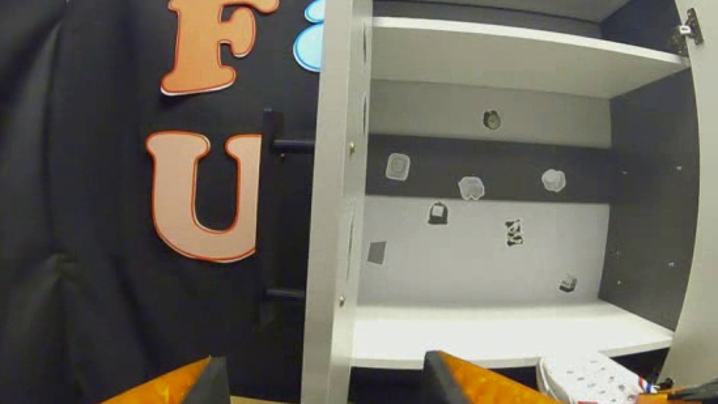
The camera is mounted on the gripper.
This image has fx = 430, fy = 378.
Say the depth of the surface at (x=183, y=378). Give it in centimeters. 12.7
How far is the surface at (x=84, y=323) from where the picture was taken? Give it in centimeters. 75.5
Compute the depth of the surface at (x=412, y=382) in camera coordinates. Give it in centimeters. 71.6
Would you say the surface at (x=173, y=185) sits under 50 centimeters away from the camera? no
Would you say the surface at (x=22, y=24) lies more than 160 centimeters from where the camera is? no
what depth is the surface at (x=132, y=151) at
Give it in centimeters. 83.9
